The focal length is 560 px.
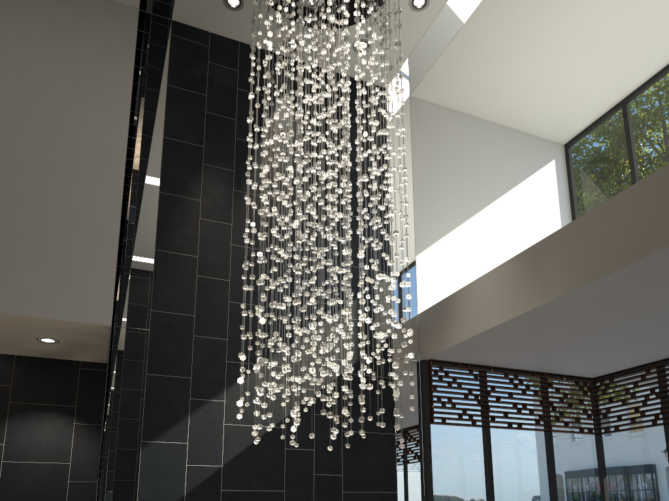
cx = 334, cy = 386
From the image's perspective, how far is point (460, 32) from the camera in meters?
5.58

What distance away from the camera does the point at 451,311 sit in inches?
208

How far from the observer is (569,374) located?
6341 millimetres

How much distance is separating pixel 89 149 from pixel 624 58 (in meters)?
5.44

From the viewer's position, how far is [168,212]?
5.02m

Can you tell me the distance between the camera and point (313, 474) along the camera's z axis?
5047 mm

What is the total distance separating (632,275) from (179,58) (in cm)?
452

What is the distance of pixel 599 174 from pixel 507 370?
2.79 m

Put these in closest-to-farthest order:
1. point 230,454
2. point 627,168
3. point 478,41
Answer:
1. point 230,454
2. point 478,41
3. point 627,168

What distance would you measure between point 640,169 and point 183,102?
193 inches

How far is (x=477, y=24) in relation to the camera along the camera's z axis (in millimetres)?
5490

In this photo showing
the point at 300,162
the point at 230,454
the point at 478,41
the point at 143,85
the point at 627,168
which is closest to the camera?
the point at 300,162

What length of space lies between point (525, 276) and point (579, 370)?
226 centimetres

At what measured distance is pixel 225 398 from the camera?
488 centimetres

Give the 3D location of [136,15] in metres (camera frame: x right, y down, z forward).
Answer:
(-1.86, -3.48, 5.29)

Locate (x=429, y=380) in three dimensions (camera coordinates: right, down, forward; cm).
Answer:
(95, -5, 564)

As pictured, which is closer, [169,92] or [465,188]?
[169,92]

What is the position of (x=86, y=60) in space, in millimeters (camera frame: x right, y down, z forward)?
(-2203, -2895, 5006)

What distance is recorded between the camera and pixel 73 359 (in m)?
5.66

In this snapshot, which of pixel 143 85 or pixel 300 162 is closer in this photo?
pixel 300 162

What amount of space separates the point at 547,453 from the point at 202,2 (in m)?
5.64

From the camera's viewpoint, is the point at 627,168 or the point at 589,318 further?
the point at 627,168

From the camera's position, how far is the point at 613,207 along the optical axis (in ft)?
12.0
